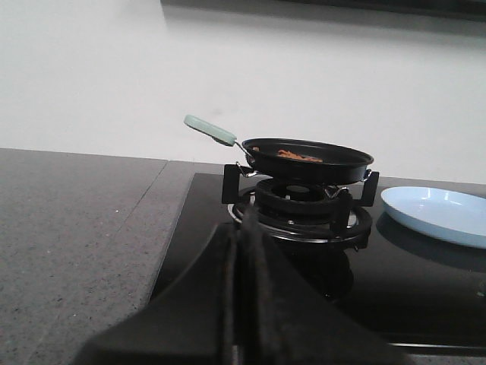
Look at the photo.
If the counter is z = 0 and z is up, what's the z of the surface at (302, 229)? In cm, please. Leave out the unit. 1.5
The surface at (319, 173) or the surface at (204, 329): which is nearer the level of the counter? surface at (319, 173)
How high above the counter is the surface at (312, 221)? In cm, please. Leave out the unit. 1.5
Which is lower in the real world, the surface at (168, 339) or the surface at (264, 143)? surface at (264, 143)
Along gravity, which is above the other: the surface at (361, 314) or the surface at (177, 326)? surface at (177, 326)
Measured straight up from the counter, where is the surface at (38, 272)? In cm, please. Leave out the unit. 0.0
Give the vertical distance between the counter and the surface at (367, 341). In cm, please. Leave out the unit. 13.8
